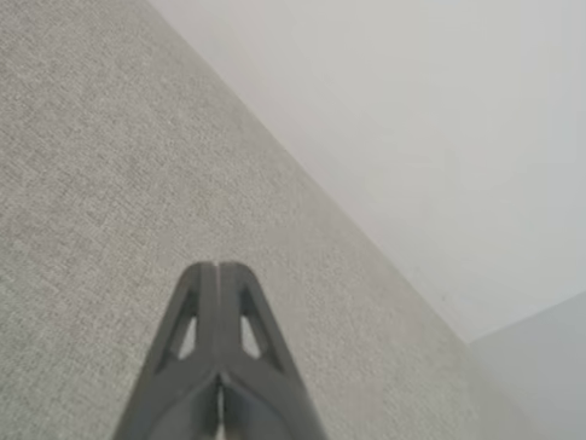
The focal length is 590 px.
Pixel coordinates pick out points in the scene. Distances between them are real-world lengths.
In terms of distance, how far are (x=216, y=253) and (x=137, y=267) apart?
53mm

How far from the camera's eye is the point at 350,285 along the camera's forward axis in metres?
0.35

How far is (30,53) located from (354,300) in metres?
0.21

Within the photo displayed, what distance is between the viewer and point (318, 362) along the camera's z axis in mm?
285

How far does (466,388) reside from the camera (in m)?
0.41

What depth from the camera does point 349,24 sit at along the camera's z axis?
60.1cm

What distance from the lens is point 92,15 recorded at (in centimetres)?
29.3

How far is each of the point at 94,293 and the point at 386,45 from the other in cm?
48.7

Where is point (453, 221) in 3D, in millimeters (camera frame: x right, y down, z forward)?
(193, 1, 750)

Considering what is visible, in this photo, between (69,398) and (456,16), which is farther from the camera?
(456,16)

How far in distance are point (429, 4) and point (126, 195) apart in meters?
0.45

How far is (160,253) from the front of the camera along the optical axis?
24.0cm

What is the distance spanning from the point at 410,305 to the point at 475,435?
0.09 meters

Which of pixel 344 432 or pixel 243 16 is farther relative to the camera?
pixel 243 16

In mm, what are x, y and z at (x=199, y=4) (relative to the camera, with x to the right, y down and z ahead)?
(-94, -219, 584)

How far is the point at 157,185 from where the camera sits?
10.24 inches

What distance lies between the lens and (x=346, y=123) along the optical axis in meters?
0.67

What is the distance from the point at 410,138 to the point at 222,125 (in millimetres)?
387

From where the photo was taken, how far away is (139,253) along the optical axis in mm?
230

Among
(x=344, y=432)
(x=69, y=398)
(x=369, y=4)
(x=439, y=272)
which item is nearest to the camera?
(x=69, y=398)

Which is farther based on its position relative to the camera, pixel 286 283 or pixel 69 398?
pixel 286 283

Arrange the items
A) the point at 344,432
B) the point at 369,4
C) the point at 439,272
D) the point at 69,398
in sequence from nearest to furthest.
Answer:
the point at 69,398
the point at 344,432
the point at 369,4
the point at 439,272

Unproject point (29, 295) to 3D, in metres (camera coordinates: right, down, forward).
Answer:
(-0.084, 0.024, 0.184)
